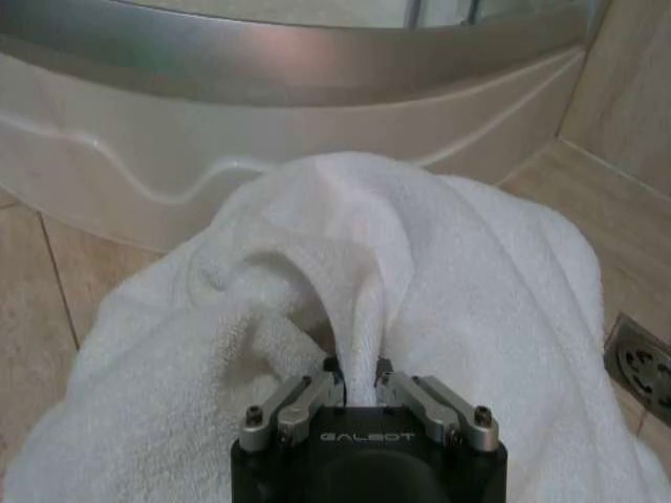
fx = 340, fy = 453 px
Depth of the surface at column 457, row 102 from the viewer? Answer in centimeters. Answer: 37.5cm.
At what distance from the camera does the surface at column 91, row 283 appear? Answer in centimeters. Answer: 33.2cm.
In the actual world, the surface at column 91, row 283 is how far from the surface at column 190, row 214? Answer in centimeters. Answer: 10.6cm.
